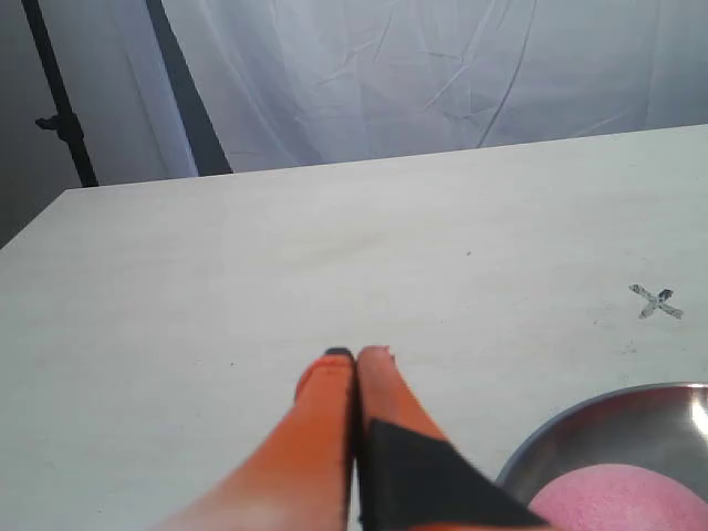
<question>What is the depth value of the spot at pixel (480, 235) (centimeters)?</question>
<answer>Depth: 51.0 cm.</answer>
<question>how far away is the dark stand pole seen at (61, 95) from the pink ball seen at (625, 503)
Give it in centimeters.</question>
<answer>Just about 83.0 cm.</answer>
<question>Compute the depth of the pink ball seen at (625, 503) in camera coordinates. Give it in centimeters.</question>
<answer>Roughly 23.1 cm.</answer>
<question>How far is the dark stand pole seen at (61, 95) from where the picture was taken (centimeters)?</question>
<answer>78.6 cm from the camera.</answer>
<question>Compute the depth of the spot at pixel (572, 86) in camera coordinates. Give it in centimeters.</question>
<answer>Looks like 79.5 cm.</answer>
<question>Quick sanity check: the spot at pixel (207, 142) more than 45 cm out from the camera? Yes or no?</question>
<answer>Yes.</answer>
